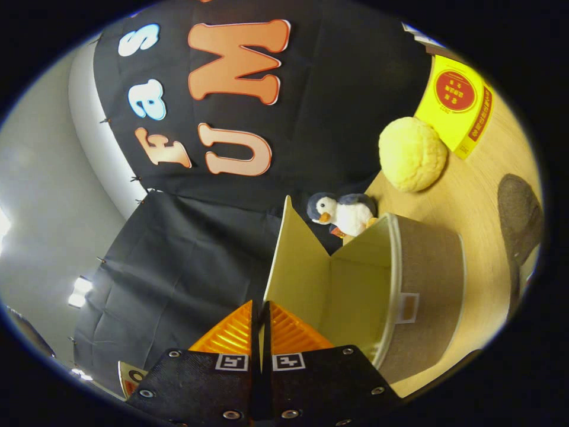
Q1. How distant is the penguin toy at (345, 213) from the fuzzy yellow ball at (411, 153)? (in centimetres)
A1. about 28.5 cm

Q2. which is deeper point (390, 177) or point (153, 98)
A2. point (153, 98)

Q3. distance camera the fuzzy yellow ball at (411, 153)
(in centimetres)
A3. about 27.5 cm

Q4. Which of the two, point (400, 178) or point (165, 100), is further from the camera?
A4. point (165, 100)

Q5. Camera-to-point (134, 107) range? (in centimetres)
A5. about 52.8 cm

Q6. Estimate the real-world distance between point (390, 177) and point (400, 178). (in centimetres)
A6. about 3.7 cm

